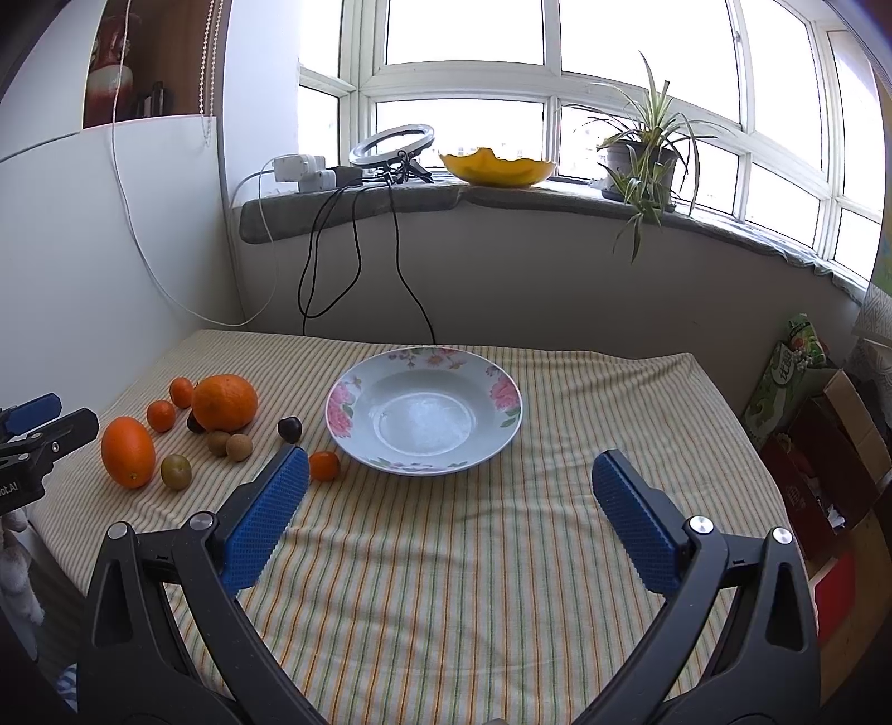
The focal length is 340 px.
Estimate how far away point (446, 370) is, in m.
0.372
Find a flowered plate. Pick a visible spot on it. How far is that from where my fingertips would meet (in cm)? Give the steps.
Where the fingertips would meet: at (450, 446), depth ≈ 12.9 cm
Flowered plate: at (410, 411), depth ≈ 33.6 cm
Forward = object depth − fingertip depth = 33.6 − 12.9 = 20.7 cm
Right of the fingertips ≈ -3.8 cm
Down from the fingertips ≈ 2.3 cm
Total distance = √(forward² + right² + down²) = √(20.7² + (-3.8)² + 2.3²) = 21.2 cm
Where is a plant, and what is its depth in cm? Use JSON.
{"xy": [645, 167], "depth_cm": 34.7}
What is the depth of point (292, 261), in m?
0.570
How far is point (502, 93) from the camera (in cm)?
96.2
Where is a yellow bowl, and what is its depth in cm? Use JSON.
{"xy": [481, 169], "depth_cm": 46.6}
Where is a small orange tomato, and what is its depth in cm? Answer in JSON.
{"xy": [323, 462], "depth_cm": 26.1}
